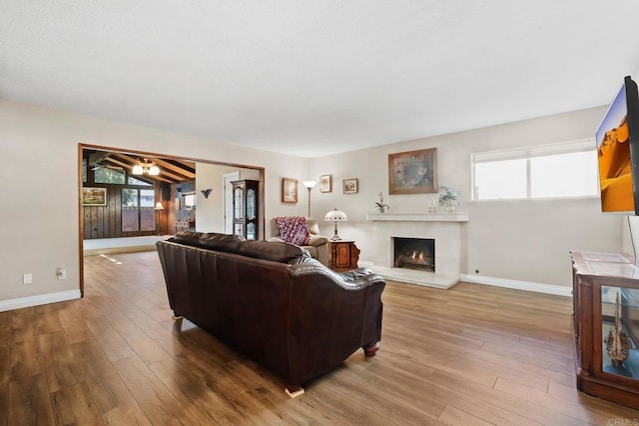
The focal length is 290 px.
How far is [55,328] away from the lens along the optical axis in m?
2.76

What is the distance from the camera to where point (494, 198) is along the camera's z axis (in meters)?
4.38

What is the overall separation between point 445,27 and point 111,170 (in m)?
13.0

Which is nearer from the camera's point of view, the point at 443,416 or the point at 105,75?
the point at 443,416

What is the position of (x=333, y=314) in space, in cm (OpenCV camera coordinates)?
(9, 64, 181)

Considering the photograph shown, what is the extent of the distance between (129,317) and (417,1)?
149 inches

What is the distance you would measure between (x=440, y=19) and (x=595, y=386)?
249cm

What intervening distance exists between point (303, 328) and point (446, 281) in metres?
3.35

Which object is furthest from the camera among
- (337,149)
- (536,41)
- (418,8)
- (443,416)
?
(337,149)

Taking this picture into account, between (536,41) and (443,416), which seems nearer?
(443,416)

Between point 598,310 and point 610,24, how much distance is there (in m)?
1.96

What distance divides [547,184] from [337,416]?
4.18 meters

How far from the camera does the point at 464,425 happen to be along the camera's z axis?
1.47 meters

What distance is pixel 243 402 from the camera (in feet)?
5.44

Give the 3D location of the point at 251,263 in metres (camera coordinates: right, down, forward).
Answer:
(-0.43, 0.32, 1.82)

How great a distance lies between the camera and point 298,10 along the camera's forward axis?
185 cm

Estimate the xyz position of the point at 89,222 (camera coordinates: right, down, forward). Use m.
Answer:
(-8.53, 0.35, 10.60)

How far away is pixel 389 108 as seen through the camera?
11.8 ft

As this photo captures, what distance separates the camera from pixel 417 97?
325cm

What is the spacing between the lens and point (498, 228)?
167 inches

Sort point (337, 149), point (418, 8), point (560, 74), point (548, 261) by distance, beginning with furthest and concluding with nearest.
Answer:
1. point (337, 149)
2. point (548, 261)
3. point (560, 74)
4. point (418, 8)

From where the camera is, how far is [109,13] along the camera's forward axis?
1.87 metres

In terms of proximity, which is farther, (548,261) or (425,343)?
(548,261)
